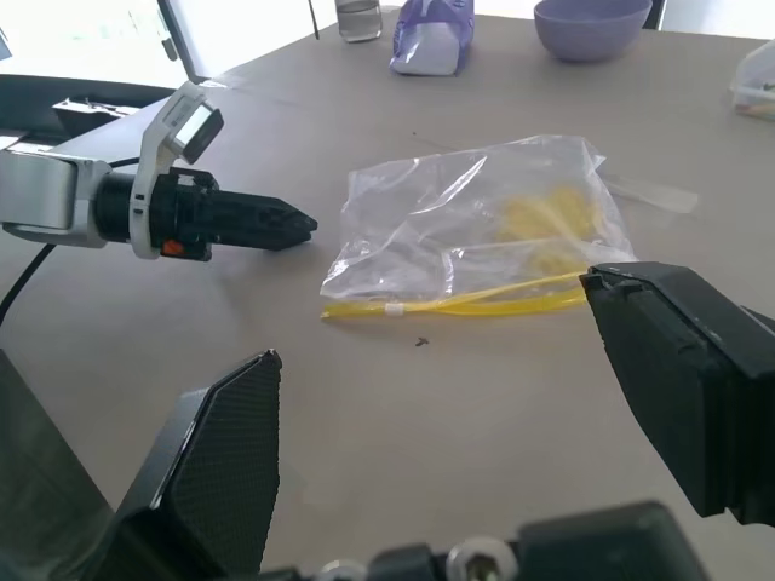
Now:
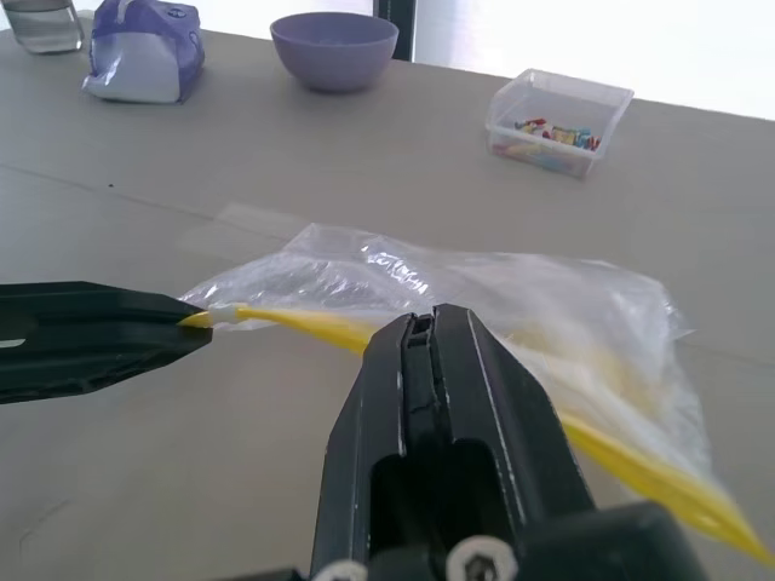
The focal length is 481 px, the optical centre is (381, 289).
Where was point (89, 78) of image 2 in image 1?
[394, 58]
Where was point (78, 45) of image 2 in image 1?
[378, 34]
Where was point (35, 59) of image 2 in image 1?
[349, 47]
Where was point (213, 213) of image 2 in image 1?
hidden
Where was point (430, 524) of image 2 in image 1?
on the gripper
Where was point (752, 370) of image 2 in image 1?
out of view
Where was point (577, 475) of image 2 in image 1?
on the gripper
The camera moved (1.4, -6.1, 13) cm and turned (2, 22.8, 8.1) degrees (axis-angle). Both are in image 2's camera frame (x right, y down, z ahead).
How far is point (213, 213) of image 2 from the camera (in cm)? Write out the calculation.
Match in image 1: hidden, so can't triangulate
Depth by eye ≈ 33.4 cm
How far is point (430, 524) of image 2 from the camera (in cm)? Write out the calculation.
Match in image 1: it moves with the camera, so can't triangulate
Depth by eye ≈ 6.2 cm
